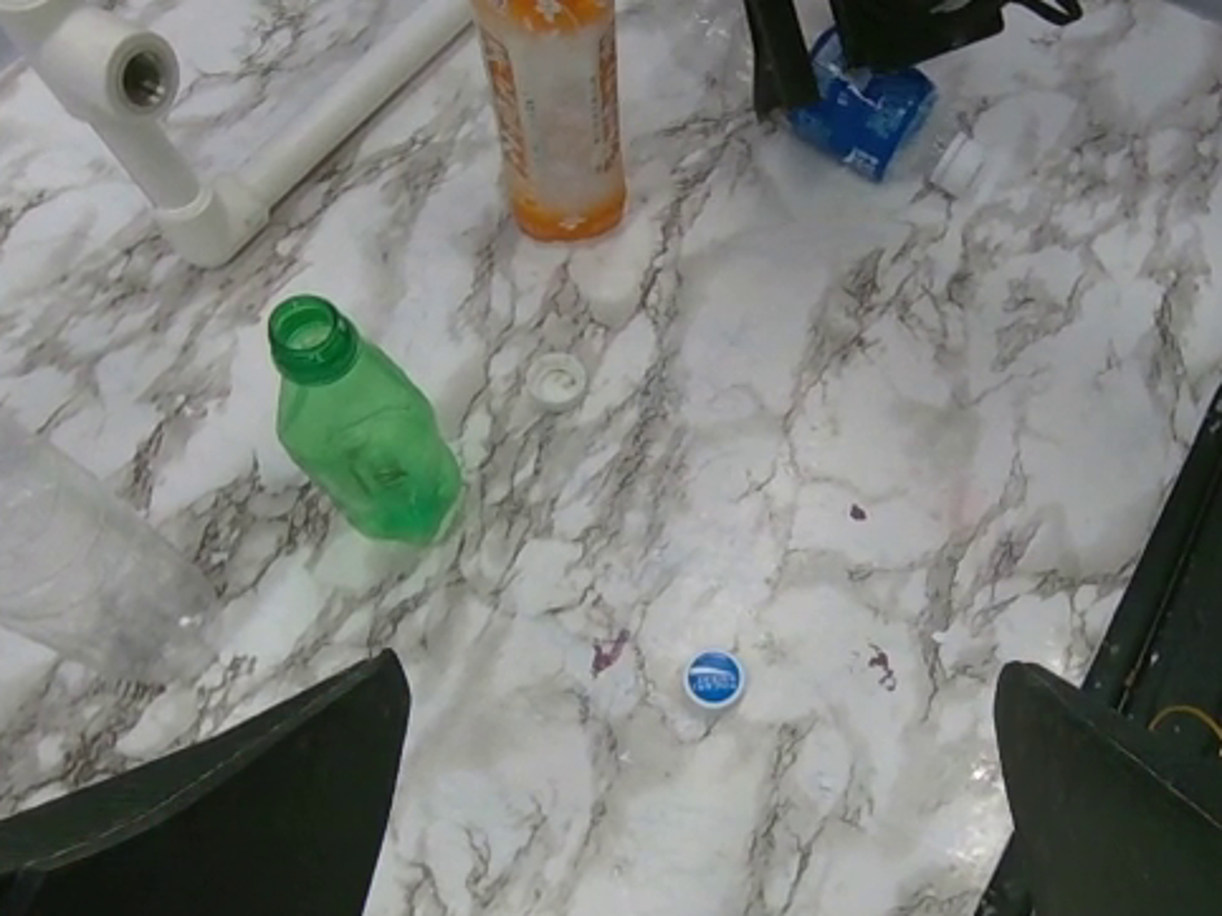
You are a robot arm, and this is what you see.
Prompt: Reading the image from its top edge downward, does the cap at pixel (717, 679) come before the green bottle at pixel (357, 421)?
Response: no

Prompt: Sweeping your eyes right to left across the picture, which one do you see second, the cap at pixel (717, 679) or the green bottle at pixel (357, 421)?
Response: the green bottle

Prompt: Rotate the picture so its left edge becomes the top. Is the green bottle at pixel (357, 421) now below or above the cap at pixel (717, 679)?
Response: above

